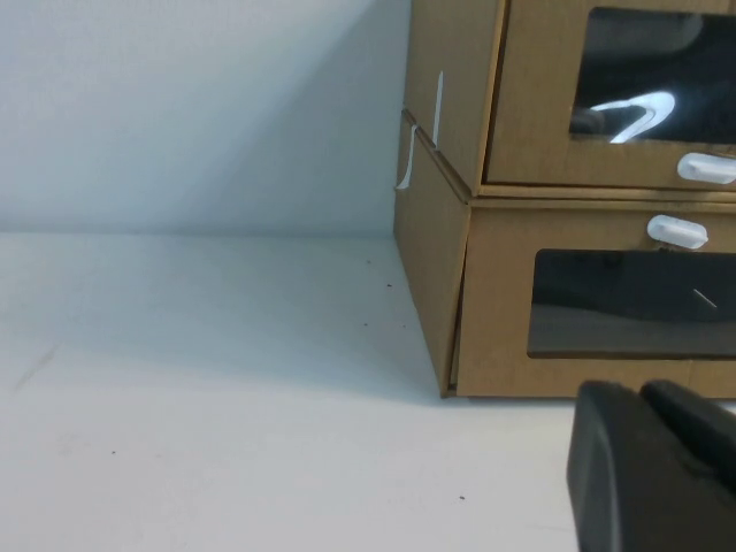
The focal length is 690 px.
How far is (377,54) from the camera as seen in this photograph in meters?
0.69

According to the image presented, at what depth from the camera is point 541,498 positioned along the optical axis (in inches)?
15.26

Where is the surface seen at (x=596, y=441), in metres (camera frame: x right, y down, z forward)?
(0.034, 0.022, 0.101)

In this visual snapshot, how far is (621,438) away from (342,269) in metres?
0.59

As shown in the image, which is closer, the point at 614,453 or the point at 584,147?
the point at 614,453

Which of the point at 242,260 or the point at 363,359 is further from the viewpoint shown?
the point at 242,260

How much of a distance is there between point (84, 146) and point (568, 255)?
496 millimetres

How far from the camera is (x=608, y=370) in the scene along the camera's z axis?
467 millimetres

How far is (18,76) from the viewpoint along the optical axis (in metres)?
0.67

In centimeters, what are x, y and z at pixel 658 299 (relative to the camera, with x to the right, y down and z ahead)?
(19.4, 0.9, 45.8)

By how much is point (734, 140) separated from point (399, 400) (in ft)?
0.85

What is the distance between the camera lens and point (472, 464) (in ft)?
1.35

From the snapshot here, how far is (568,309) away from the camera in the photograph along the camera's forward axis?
45.8cm

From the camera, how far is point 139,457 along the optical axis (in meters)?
0.40

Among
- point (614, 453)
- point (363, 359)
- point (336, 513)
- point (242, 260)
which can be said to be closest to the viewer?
point (614, 453)

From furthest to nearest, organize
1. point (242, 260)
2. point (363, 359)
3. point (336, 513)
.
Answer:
point (242, 260), point (363, 359), point (336, 513)

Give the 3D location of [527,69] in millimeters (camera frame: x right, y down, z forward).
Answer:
(92, -119, 386)

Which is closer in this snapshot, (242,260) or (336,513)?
(336,513)

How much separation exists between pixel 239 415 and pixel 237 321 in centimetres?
13.5

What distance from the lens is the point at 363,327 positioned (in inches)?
22.43

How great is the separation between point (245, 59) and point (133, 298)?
25.6 cm

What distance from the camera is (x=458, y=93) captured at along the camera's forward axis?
45.5 cm

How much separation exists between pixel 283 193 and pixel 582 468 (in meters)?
0.65
